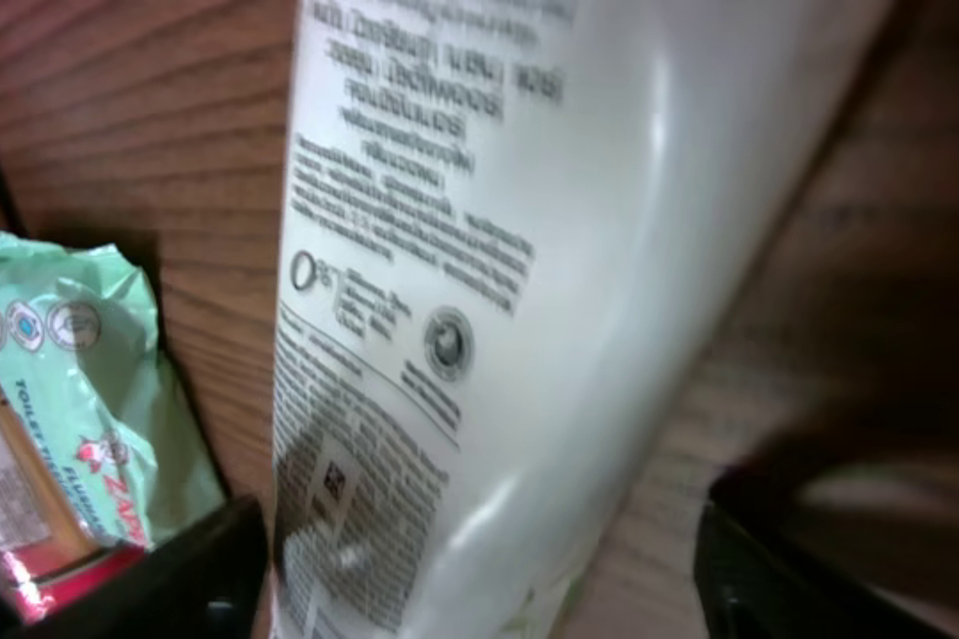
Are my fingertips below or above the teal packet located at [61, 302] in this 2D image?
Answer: Below
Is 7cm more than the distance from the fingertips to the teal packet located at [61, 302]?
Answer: No
